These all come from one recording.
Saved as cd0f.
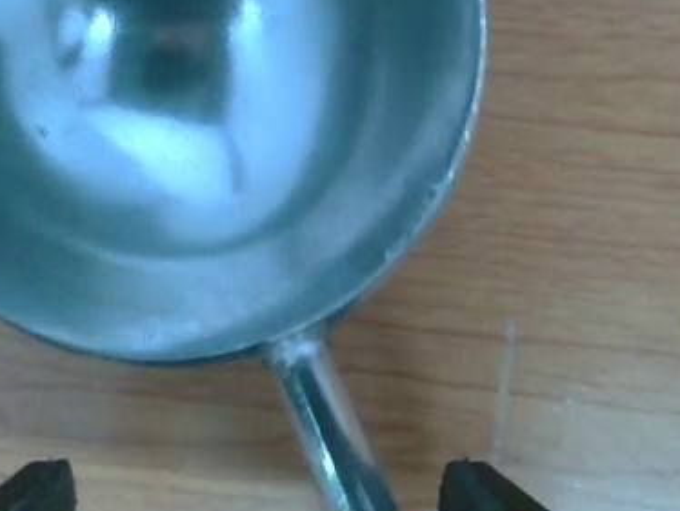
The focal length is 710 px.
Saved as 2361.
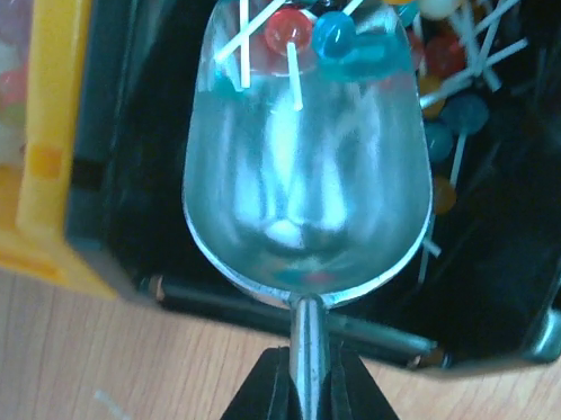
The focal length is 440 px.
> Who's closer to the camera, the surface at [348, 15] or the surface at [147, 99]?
surface at [147, 99]
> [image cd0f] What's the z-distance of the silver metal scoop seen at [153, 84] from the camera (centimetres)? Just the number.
9.3
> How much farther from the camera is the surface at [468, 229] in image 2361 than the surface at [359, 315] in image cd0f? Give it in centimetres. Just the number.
4.2
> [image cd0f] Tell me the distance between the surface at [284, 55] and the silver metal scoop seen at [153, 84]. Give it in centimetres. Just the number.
1.8
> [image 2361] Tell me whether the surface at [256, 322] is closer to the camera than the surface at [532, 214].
no
